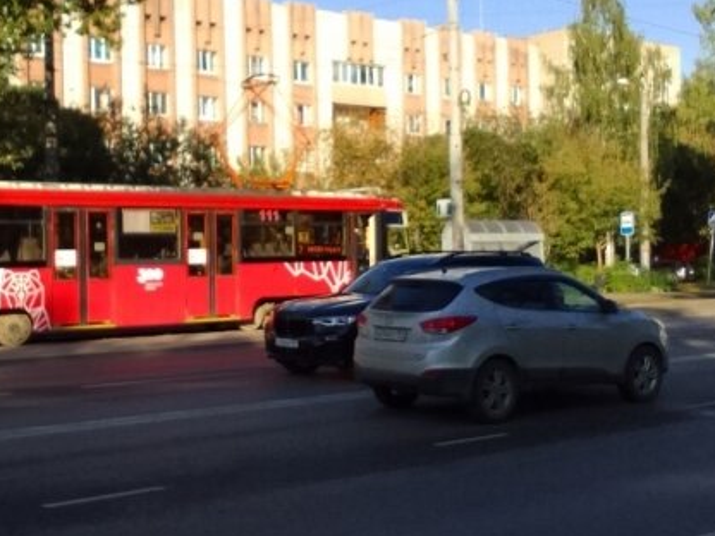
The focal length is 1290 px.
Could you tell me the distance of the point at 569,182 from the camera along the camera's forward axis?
160ft

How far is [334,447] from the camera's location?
11.5 m

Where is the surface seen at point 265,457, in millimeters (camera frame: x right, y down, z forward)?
(-786, 1624, 11033)

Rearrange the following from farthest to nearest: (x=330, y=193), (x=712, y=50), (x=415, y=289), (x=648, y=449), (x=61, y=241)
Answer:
(x=712, y=50), (x=330, y=193), (x=61, y=241), (x=415, y=289), (x=648, y=449)

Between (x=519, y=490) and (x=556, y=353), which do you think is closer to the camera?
(x=519, y=490)

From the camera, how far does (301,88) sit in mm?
73687

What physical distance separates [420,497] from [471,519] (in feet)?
2.69

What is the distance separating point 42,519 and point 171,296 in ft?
59.3

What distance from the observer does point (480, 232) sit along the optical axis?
136ft

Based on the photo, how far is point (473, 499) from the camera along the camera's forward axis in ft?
30.0

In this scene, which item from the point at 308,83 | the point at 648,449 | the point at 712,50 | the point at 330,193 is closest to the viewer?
the point at 648,449

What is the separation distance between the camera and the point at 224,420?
44.1 feet

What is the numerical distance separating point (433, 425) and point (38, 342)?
48.4 ft

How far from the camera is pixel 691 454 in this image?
1099cm

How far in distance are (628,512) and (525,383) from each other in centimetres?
471

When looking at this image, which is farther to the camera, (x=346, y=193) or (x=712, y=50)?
(x=712, y=50)

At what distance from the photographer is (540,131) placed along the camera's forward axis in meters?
53.3

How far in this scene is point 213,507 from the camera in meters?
8.93

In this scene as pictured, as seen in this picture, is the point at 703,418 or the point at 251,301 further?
the point at 251,301

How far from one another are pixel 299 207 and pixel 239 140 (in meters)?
42.8

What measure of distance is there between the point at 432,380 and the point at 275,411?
2.15m

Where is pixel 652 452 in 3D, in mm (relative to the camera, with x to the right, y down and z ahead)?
(2545, 1595, 11112)

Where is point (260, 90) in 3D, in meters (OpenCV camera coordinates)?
(-5.02, -9.19, 66.88)
